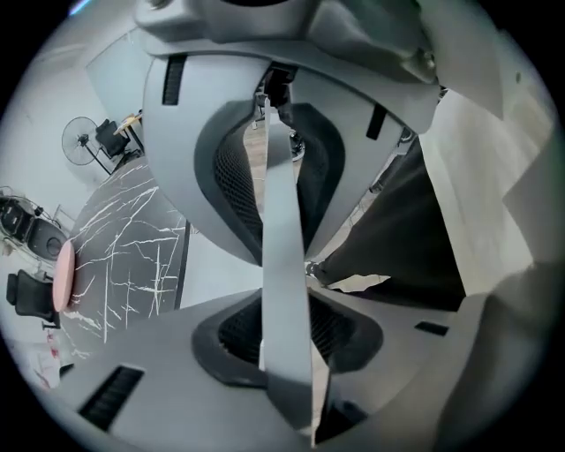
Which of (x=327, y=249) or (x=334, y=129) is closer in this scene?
(x=334, y=129)

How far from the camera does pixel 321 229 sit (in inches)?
3.52

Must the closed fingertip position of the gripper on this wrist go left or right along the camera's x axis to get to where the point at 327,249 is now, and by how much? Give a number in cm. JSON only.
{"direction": "right", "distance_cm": 31.6}

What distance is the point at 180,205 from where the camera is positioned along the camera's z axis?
0.064 meters

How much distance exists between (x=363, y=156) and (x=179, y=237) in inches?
10.56

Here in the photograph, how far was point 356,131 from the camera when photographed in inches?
2.45

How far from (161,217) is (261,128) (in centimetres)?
208.4

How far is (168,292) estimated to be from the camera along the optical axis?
0.501 feet

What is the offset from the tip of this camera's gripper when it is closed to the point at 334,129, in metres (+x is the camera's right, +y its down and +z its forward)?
(0.020, -0.107, -0.047)

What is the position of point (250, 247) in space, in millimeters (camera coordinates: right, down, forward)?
(-24, 16, 93)

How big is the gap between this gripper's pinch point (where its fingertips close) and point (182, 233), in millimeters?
210

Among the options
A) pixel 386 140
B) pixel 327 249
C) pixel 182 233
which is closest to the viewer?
pixel 386 140

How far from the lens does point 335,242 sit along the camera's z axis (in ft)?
3.144

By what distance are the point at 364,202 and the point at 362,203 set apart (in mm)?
26

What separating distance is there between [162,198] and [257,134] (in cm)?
184.7

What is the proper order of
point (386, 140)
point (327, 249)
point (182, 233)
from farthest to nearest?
point (327, 249) → point (182, 233) → point (386, 140)

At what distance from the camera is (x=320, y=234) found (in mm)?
92

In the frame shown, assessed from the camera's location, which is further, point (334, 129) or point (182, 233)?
point (182, 233)

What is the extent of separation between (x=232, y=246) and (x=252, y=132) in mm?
2112

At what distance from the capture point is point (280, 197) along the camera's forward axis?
0.077m

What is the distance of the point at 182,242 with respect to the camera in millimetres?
193

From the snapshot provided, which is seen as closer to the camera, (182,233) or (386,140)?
(386,140)

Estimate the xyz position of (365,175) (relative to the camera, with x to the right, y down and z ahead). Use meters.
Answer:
(0.046, -0.028, 0.066)

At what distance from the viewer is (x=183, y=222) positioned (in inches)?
8.29

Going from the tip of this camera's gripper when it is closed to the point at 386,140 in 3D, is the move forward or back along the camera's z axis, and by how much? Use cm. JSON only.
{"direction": "back", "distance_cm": 4.8}

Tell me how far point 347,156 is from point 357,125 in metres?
0.024

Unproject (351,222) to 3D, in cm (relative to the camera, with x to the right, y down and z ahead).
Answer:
(55.8, -1.8, 103.1)
